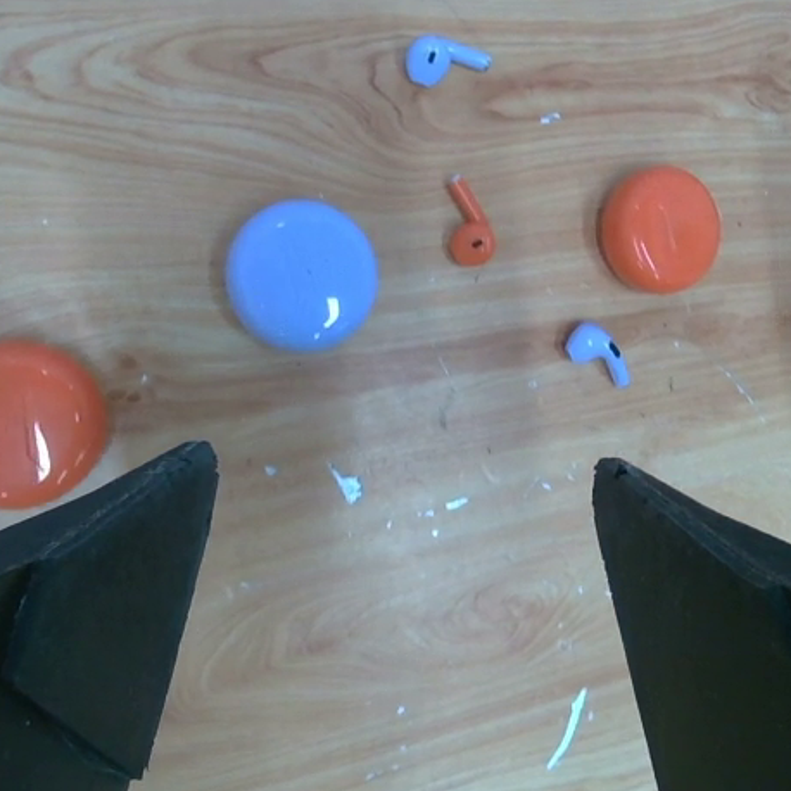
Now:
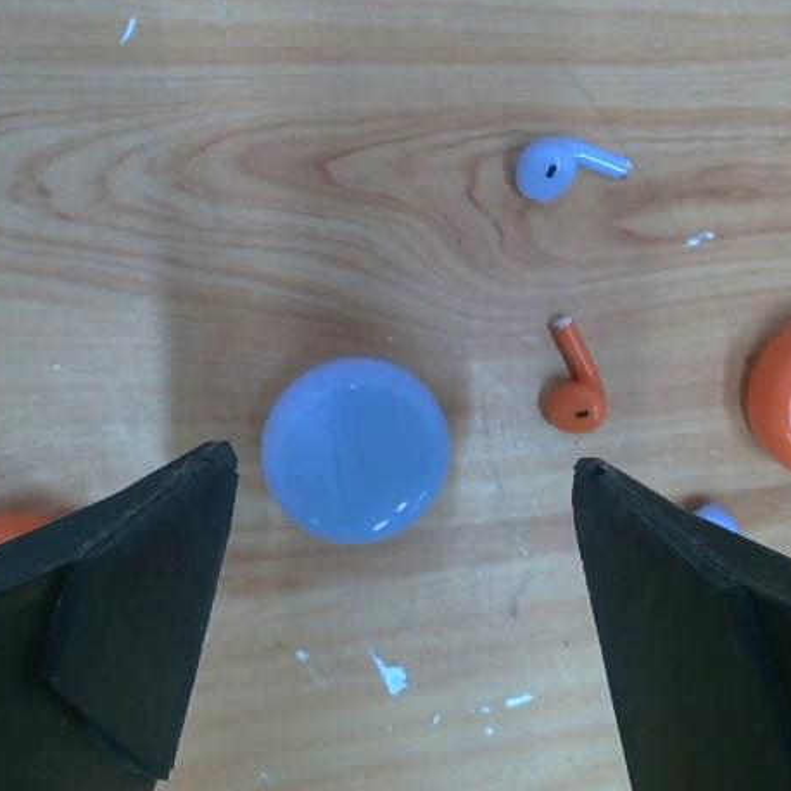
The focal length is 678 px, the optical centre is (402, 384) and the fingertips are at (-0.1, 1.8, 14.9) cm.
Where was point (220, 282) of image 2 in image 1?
[179, 151]
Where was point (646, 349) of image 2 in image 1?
[521, 203]
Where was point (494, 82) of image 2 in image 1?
out of view
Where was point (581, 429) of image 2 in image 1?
[477, 260]
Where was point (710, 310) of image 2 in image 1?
[565, 172]
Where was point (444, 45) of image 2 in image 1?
out of view
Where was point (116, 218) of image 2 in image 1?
[91, 99]
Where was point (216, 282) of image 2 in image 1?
[176, 151]
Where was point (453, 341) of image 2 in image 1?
[369, 197]
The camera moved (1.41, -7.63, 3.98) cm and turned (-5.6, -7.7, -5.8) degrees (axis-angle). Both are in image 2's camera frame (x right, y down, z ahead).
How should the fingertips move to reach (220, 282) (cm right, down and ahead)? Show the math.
Match in image 1: (179, 151)
Lens distortion: small
Without the rotation = (179, 151) rotated by (5.6, 7.7, 5.8) degrees = (297, 66)
Shift in y = 66 - 282 = -216 px
Pixels from centre = 66 - 384 = -318 px
Depth = (focal length * move down - pixels from centre * move ahead) / shift = (678 * (-7.63) - (-318) * 3.98) / (-216) = (-5173.14 - (-1265.64)) / (-216) = -3907.5 / (-216) = 18.1 cm
Right of the camera = (x - centre x) * depth / focal length = (220 - 402) * 18.1 / 678 = -4.9 cm
Down from the camera = (y - centre y) * depth / focal length = (282 - 384) * 18.1 / 678 = -2.7 cm
Offset = (right, down, depth) - fingertips = (-4.9, -2.7, 18.1) - (-0.1, 1.8, 14.9) = (-4.8, -4.5, 3.2) cm
Between the fingers? no
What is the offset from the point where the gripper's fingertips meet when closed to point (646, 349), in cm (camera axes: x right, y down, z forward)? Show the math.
Match in image 1: (521, 203)
Lens distortion: small
Without the rotation = (521, 203) rotated by (5.6, 7.7, 5.8) degrees = (646, 141)
Shift in y = 141 - 349 = -208 px
Pixels from centre = 141 - 384 = -243 px
Depth = (focal length * move down - pixels from centre * move ahead) / shift = (678 * (-7.63) - (-243) * 3.98) / (-208) = (-5173.14 - (-967.14)) / (-208) = -4206 / (-208) = 20.2 cm
Right of the camera = (x - centre x) * depth / focal length = (646 - 402) * 20.2 / 678 = 7.3 cm
Down from the camera = (y - centre y) * depth / focal length = (349 - 384) * 20.2 / 678 = -1.0 cm
Offset = (right, down, depth) - fingertips = (7.3, -1.0, 20.2) - (-0.1, 1.8, 14.9) = (7.4, -2.8, 5.3) cm
Between the fingers? no
